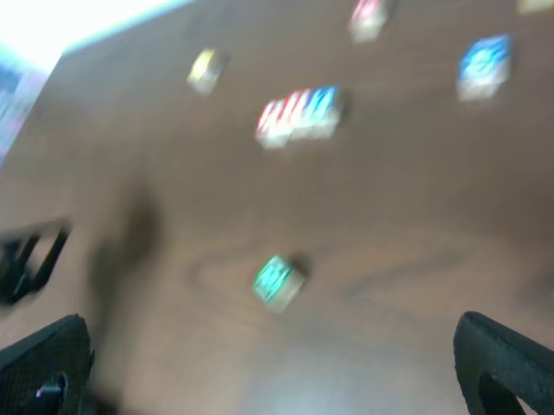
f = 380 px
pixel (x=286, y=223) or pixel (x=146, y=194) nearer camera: pixel (x=286, y=223)
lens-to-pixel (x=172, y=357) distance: 40.1 cm
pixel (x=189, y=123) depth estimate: 56.3 cm
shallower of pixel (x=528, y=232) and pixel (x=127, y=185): pixel (x=528, y=232)
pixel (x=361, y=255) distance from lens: 34.9 cm
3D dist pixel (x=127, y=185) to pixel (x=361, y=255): 39.1 cm
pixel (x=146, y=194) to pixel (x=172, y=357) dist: 24.4 cm
